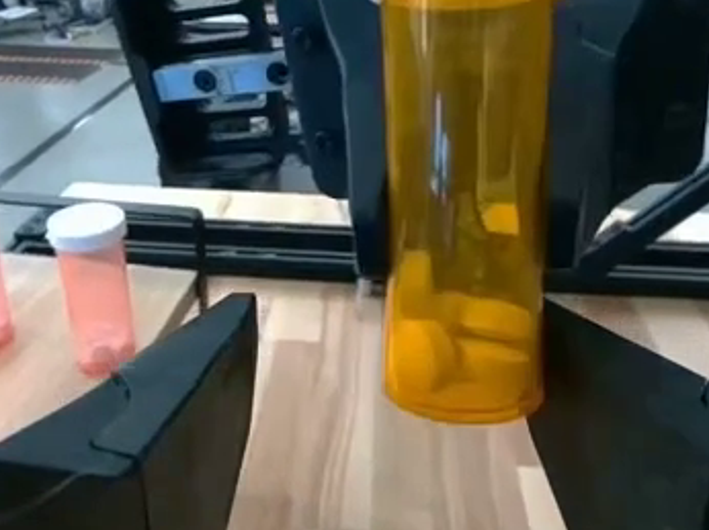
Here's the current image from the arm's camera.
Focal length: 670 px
Image up/down needed from the gripper's centerline for the orange bottle at [466, 168]: up
the orange bottle at [466, 168] z distance from camera (cm): 8.7
sideways offset of the orange bottle at [466, 168] from fingertips (cm; count right as positive): 0.7
